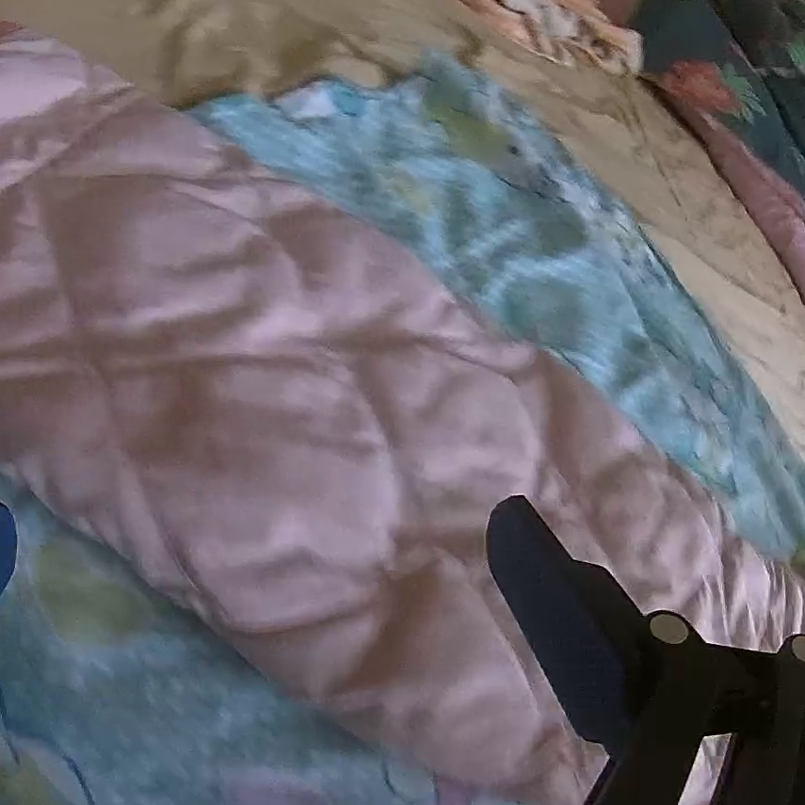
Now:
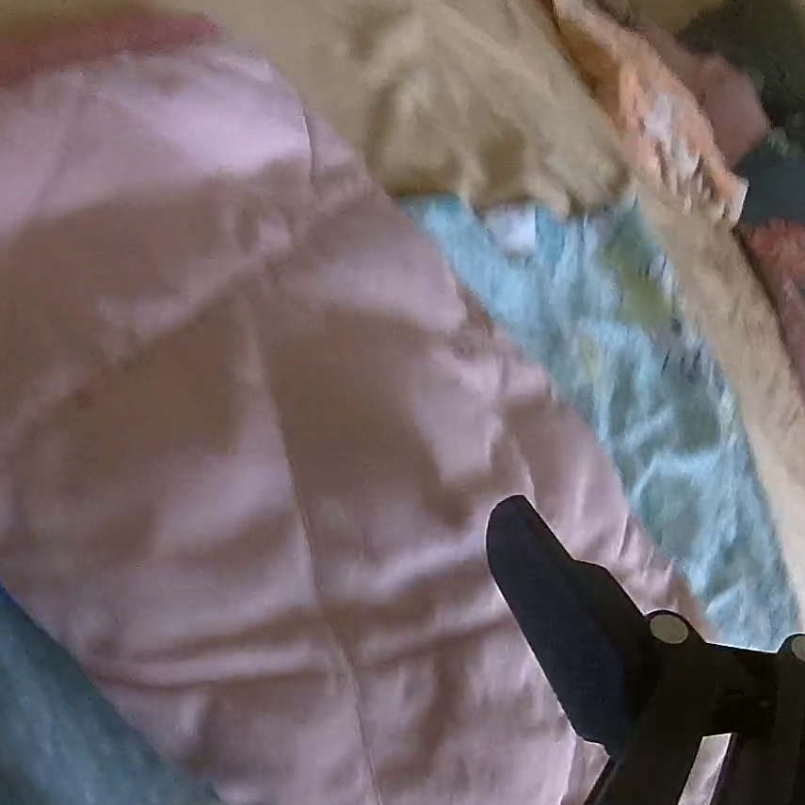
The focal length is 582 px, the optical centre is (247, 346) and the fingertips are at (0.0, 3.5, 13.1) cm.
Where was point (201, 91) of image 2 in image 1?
out of view
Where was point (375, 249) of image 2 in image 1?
[134, 136]
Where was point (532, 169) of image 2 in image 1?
[338, 55]
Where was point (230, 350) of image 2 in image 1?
[14, 210]
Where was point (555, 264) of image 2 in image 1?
[358, 122]
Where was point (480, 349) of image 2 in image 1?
[234, 182]
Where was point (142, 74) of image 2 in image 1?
out of view
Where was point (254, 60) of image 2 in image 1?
[38, 40]
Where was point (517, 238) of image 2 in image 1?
[310, 109]
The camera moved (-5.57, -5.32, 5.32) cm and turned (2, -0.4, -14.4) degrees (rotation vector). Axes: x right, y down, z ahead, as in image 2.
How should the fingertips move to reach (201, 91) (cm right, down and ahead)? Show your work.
Match in image 1: out of view, so can't triangulate
Depth by eye ≈ 14.6 cm
Right of the camera ≈ -1.2 cm
Down from the camera ≈ -6.9 cm
From the fingertips = (right, down, depth) − fingertips = (-1.2, -6.9, 14.6) − (0.0, 3.5, 13.1) = (-1.2, -10.4, 1.5) cm
Between the fingers? no
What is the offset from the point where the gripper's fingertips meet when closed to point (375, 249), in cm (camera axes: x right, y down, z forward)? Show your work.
Match in image 1: (134, 136)
Lens distortion: small
Corrected for the turn = (134, 136) rotated by (-2, 0.4, 14.4) degrees = (192, 138)
Parallax in x = 192 − 375 = -183 px
Pixels from centre = 192 − 247 = -55 px
Depth = (focal length × move right − pixels from centre × move ahead) ÷ parallax = (582 × (-5.57) − (-55) × 5.32) ÷ (-183) = (-3241.74 − (-292.6)) ÷ (-183) = -2949.14 ÷ (-183) = 16.1 cm
Right of the camera = (x − centre x) × depth ÷ focal length = (375 − 247) × 16.1 ÷ 582 = 3.5 cm
Down from the camera = (y − centre y) × depth ÷ focal length = (249 − 346) × 16.1 ÷ 582 = -2.7 cm
From the fingertips = (right, down, depth) − fingertips = (3.5, -2.7, 16.1) − (0.0, 3.5, 13.1) = (3.5, -6.2, 3.0) cm
Between the fingers? no
